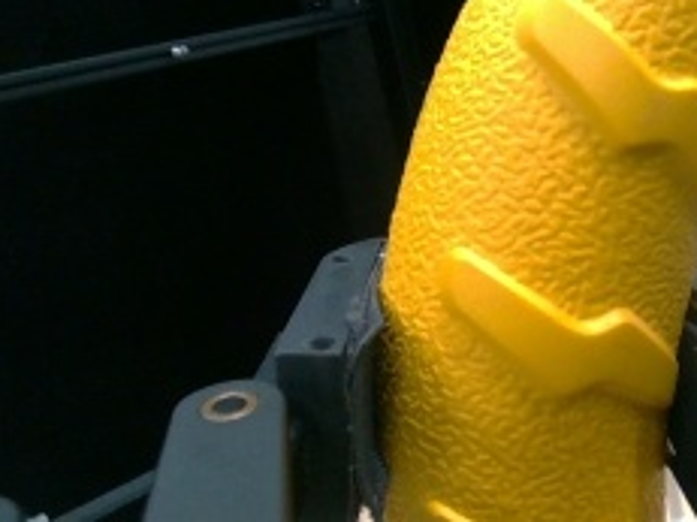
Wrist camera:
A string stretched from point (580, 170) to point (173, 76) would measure 139 centimetres.
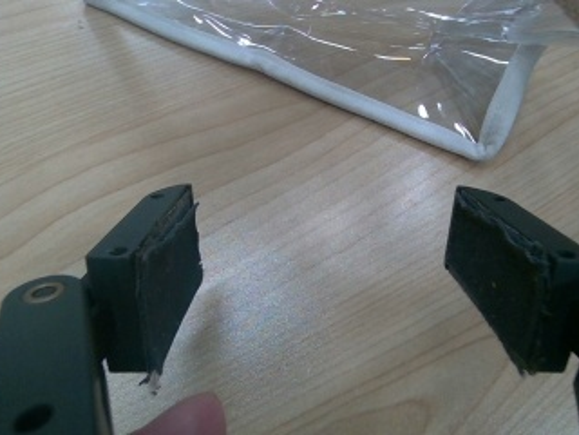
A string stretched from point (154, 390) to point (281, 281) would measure 5 centimetres.
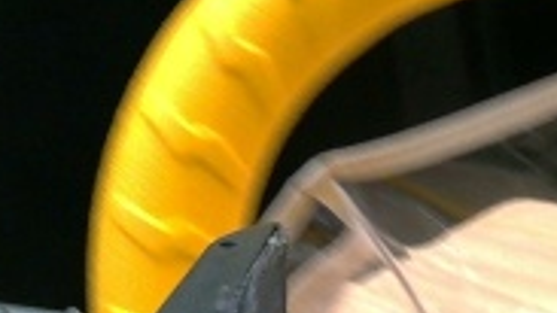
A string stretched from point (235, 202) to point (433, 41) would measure 135 centimetres.
